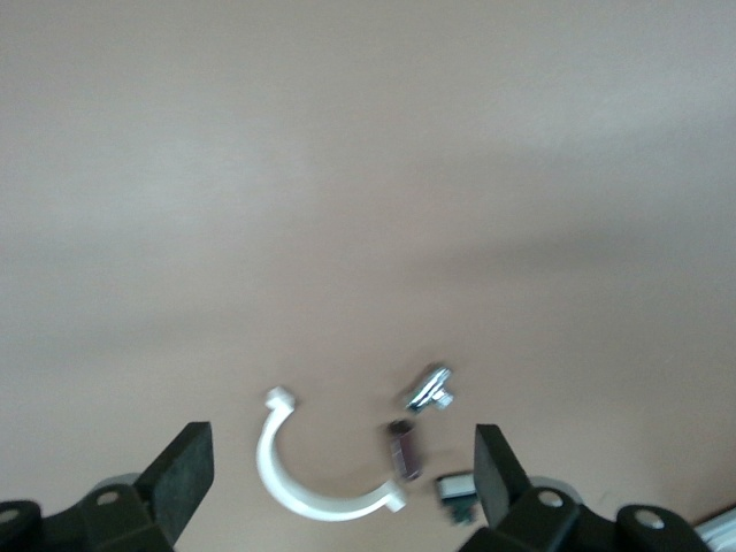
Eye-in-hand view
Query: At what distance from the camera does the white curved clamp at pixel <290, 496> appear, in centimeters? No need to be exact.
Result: about 51cm
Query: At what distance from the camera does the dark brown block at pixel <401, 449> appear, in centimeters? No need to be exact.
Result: about 49cm
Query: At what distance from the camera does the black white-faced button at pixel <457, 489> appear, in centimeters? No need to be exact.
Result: about 50cm
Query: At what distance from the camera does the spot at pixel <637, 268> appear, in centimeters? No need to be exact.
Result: about 46cm
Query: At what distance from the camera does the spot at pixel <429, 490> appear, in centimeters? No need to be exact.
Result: about 52cm
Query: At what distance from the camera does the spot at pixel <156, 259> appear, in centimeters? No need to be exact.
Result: about 46cm
